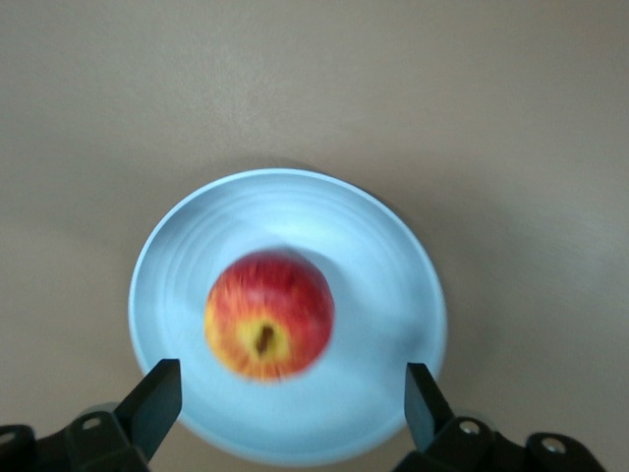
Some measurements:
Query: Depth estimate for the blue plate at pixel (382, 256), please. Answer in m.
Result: ~0.241 meters
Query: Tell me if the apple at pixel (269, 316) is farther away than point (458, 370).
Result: Nope
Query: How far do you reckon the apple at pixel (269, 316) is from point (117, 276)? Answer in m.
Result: ~0.138 meters
